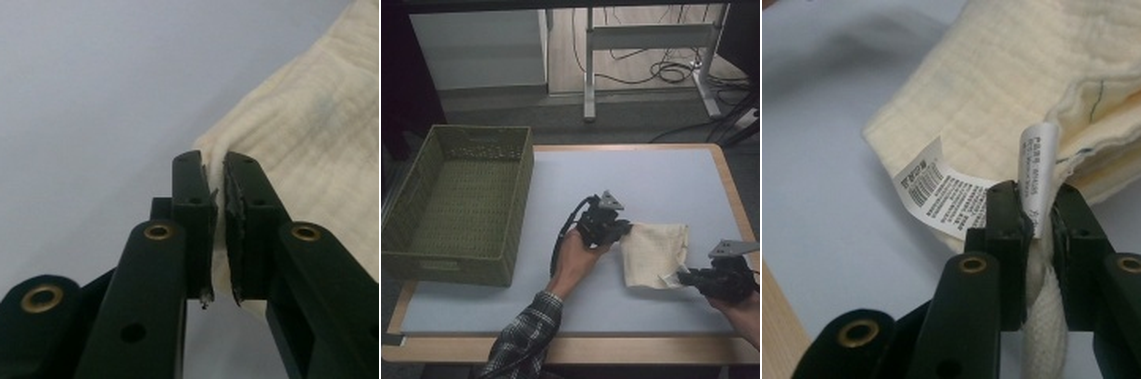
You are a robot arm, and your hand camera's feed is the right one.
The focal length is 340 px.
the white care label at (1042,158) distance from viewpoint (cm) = 9
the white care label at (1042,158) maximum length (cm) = 3
